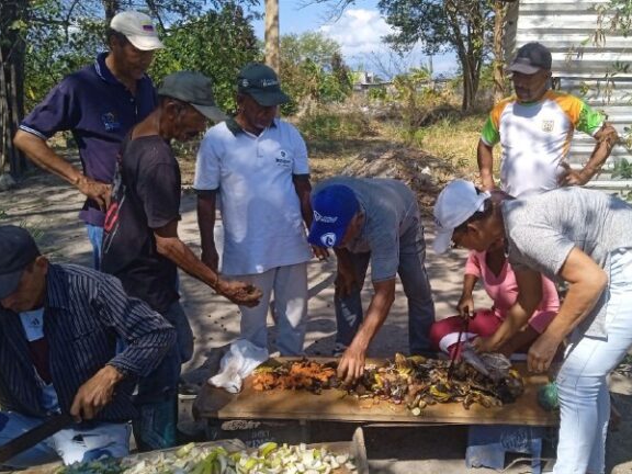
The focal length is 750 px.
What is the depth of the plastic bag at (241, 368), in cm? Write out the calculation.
Endpoints: (254, 343), (225, 390)
Real size ≈ 29.0 cm
Size in the image = sqrt((254 - 225)^2 + (390 - 343)^2) = 55 px
Distance = focal length * real size / size in the image = 750 * 29.0 / 55 = 395.5 cm
